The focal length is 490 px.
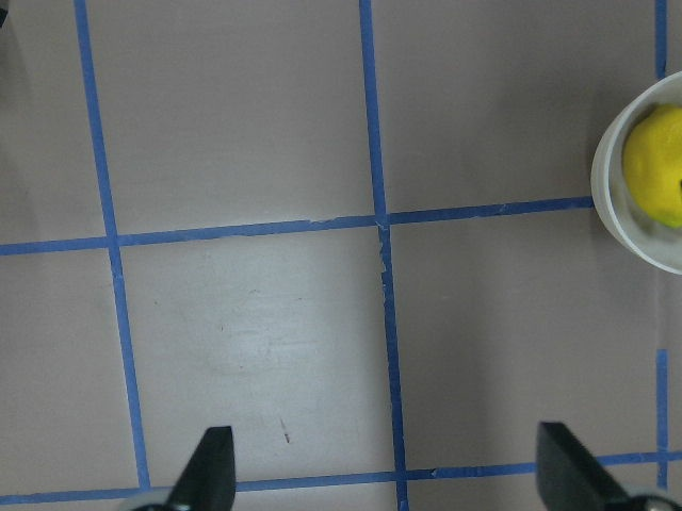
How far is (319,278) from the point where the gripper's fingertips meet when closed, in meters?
0.285

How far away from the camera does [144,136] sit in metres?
0.428

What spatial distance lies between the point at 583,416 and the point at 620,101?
281 millimetres

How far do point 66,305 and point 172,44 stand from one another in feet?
0.819

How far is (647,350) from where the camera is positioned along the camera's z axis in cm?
44.3

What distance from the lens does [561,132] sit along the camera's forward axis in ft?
1.388

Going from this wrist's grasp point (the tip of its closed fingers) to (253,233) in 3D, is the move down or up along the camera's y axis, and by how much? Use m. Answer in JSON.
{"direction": "up", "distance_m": 0.079}

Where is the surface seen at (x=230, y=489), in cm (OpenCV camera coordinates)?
(-3.3, 6.7, 14.2)

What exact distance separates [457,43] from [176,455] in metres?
0.447

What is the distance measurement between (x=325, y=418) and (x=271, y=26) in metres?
0.350

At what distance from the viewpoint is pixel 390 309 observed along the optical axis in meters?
0.443

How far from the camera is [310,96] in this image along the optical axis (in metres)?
0.422

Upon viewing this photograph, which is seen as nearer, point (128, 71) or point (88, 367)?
point (128, 71)

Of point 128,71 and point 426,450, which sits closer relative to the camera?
point 128,71

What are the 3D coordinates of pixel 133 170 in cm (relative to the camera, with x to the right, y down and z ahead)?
(-18.3, -7.6, 43.2)

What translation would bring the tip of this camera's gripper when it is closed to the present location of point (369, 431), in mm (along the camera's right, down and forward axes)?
(11, 104, 296)

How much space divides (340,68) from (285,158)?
0.291 ft

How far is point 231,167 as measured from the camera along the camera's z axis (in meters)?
0.430

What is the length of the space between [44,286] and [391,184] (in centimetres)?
32.5

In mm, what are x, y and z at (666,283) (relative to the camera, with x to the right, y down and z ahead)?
(286, 23, 437)

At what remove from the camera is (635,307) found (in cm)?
43.9

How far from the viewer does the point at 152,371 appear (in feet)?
1.488

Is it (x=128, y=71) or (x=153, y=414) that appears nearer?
(x=128, y=71)

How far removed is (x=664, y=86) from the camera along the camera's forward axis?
368mm

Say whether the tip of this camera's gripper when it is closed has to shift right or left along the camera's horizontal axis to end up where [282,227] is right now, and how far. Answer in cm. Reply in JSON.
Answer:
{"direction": "left", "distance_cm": 6.6}
